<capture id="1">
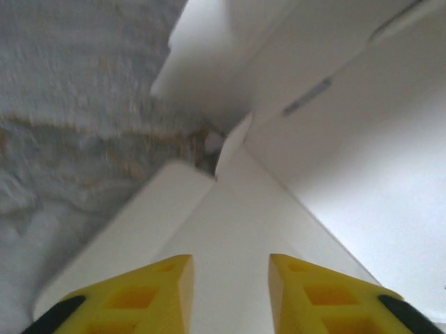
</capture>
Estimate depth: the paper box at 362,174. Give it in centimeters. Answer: 18.4
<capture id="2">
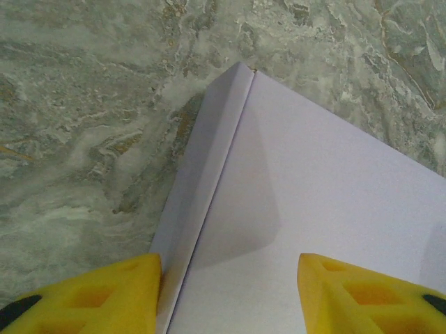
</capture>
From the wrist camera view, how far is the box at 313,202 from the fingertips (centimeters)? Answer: 4.3
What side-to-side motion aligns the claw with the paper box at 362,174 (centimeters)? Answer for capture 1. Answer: right: 9.0
